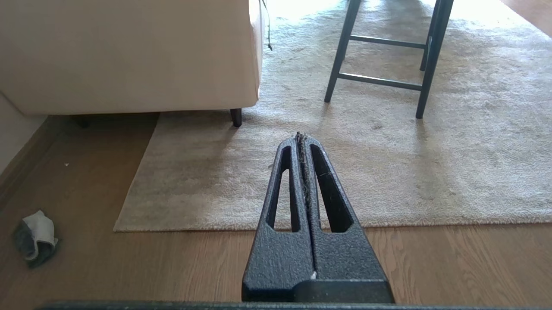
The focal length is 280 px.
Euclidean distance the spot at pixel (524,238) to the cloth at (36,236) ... 136.5 cm
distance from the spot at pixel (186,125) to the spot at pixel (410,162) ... 84.9 cm
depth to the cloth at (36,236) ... 77.1 cm
